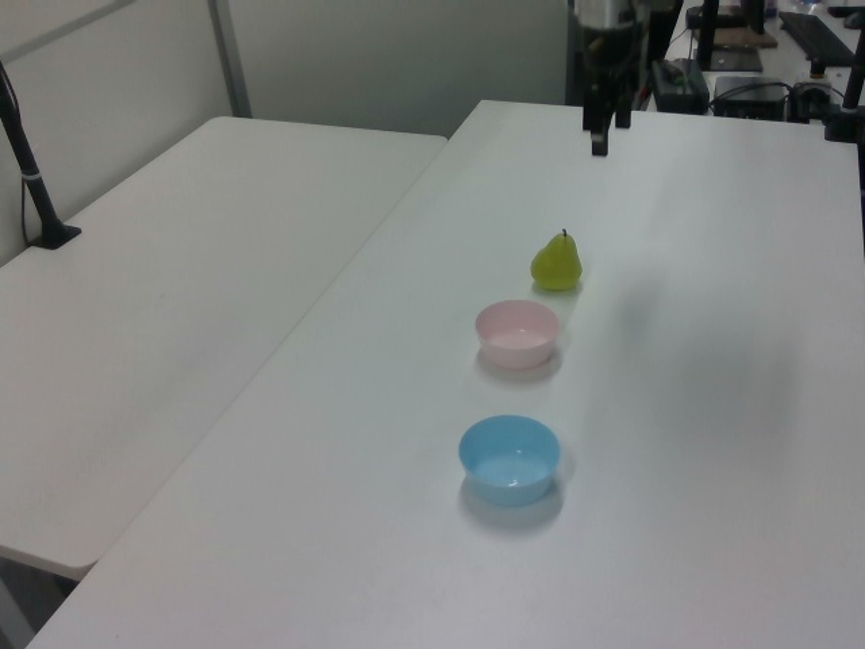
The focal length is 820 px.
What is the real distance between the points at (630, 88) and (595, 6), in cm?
14.9
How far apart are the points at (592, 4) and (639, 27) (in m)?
0.082
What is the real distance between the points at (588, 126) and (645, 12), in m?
0.153
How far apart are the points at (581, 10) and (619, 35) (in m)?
0.058
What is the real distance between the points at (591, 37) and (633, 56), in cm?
5.9
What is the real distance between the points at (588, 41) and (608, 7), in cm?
5.8
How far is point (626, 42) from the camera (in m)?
1.045
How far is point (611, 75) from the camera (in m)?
1.076
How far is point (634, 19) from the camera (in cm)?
102.5
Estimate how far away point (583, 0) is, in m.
1.030
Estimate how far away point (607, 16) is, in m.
1.020
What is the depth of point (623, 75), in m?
1.112
